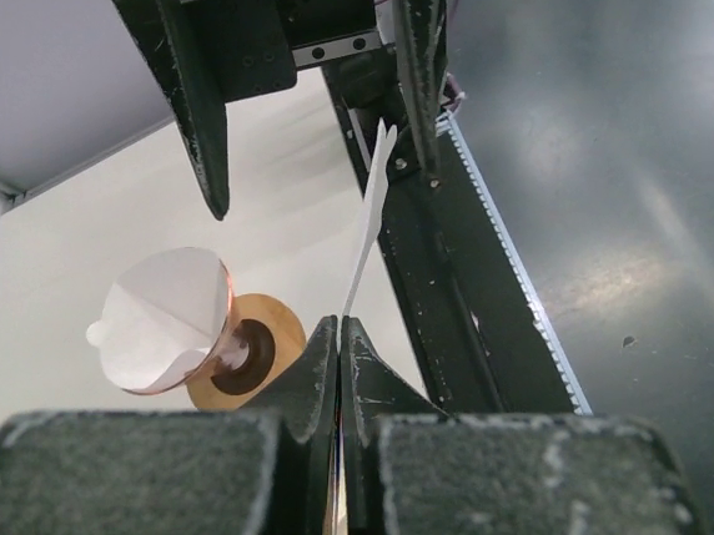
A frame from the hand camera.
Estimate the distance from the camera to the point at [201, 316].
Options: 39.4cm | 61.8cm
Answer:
39.4cm
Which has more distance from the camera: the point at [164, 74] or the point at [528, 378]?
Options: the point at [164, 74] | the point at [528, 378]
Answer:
the point at [528, 378]
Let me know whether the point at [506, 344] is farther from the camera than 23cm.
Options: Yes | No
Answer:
Yes
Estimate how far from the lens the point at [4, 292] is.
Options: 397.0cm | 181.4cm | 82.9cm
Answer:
82.9cm
